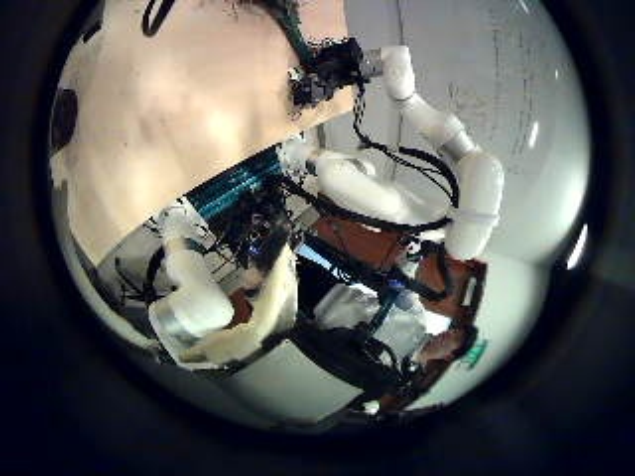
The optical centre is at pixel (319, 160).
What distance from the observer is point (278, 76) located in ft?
1.312

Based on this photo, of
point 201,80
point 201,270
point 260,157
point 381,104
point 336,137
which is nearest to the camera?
point 201,270

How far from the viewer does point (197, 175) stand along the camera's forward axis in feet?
0.990

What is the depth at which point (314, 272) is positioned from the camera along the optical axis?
68.6 centimetres

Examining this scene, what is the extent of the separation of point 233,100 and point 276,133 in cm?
16.6

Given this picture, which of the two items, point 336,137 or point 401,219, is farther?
point 336,137

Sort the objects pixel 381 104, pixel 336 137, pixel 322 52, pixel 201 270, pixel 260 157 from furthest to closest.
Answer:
pixel 336 137, pixel 381 104, pixel 260 157, pixel 322 52, pixel 201 270

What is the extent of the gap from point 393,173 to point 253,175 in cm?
115.7

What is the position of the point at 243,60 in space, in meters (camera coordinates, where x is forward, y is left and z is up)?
(0.309, 0.194, 0.255)

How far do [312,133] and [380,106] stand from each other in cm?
74.8

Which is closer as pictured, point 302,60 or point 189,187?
point 189,187

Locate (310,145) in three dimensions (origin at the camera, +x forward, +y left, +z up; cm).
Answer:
(51.1, 3.1, 5.2)

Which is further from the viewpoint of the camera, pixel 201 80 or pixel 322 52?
pixel 322 52

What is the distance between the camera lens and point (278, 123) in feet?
1.475

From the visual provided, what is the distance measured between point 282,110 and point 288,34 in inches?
9.65

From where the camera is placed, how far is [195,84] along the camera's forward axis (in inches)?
9.69

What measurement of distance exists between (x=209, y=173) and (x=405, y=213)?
0.463 meters

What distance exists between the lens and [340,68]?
378mm

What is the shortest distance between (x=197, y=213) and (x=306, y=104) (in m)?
0.460

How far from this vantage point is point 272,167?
20.79 inches

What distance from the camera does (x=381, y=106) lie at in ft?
3.426

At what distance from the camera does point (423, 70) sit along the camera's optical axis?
0.744 metres

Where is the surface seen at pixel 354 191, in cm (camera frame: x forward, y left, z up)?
(30.1, -7.1, -6.3)
